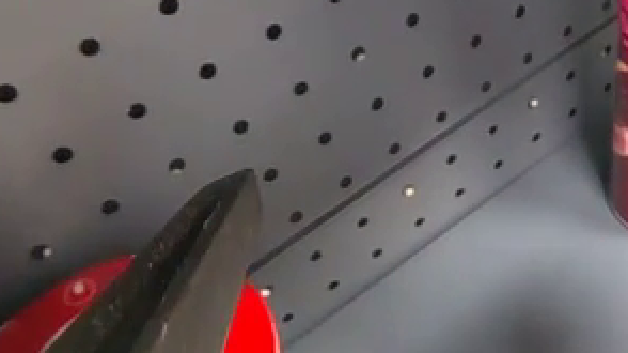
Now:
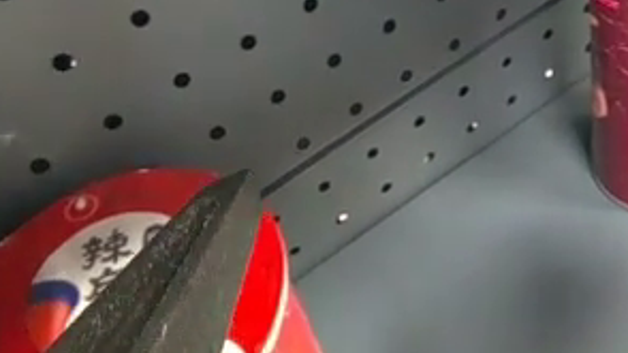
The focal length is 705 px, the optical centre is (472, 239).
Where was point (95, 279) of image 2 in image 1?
hidden
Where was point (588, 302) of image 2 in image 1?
[616, 331]
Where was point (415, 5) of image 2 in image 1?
[451, 53]
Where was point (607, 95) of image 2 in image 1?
out of view
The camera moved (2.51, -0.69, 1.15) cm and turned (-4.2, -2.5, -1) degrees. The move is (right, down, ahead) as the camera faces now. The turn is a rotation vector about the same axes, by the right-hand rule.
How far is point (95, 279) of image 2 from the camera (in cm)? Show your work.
Match in image 1: hidden, so can't triangulate
Depth by eye ≈ 17.4 cm
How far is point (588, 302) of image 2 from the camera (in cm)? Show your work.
Match in image 1: (616, 331)
Lens distortion: small
Without the rotation = (616, 331) rotated by (4.2, 2.5, 1) degrees = (646, 282)
Disparity in x = 646 − 588 = 58 px
Pixels from centre = 646 − 472 = 174 px
Depth = (focal length × move right − pixels from centre × move ahead) ÷ disparity = (705 × 2.51 − 174 × 1.15) ÷ 58 = (1769.55 − 200.1) ÷ 58 = 1569.45 ÷ 58 = 27.1 cm
